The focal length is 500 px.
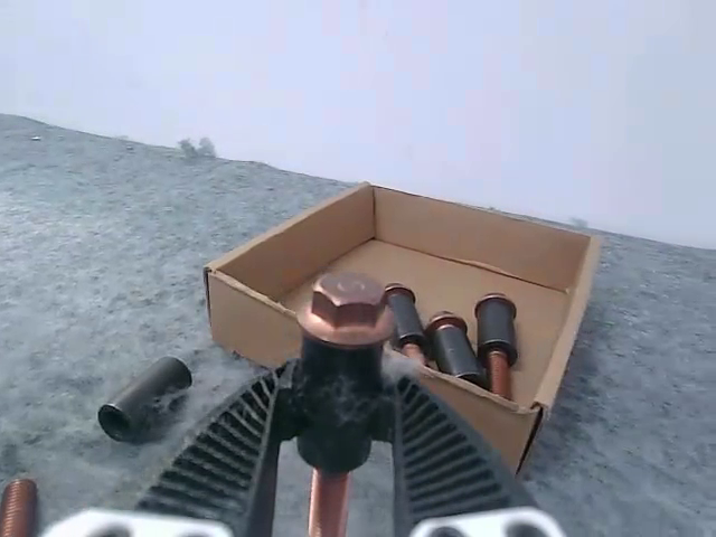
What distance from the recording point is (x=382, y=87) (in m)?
0.412

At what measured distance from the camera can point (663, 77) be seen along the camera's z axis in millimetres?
341

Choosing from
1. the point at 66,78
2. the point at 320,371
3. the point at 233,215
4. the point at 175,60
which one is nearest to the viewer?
the point at 320,371

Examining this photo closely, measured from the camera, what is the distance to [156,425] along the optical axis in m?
0.197

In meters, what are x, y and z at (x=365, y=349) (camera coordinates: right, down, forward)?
(-0.001, 0.016, 0.099)

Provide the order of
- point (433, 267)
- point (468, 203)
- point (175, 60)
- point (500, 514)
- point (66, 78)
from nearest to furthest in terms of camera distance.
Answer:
point (500, 514) < point (433, 267) < point (468, 203) < point (175, 60) < point (66, 78)

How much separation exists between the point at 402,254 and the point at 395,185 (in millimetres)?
129

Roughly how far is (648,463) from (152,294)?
24.9 cm

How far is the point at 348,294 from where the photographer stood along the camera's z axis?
0.097 meters

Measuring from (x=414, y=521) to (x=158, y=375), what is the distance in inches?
6.02

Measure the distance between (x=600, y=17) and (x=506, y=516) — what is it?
361mm

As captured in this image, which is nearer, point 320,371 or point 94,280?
point 320,371

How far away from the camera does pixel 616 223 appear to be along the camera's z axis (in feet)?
1.290

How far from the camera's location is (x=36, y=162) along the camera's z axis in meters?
0.459

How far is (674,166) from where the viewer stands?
36.2 cm

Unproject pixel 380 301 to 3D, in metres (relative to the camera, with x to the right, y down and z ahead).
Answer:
(0.002, 0.006, 0.099)

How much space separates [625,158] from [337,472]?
34.9 cm

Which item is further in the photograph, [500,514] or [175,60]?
[175,60]

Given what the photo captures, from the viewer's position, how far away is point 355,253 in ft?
1.072

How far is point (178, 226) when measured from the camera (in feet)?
1.174

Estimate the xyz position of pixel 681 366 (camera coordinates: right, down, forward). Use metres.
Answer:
(0.154, 0.048, 0.249)

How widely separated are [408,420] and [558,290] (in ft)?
0.752

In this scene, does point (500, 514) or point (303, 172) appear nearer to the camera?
point (500, 514)
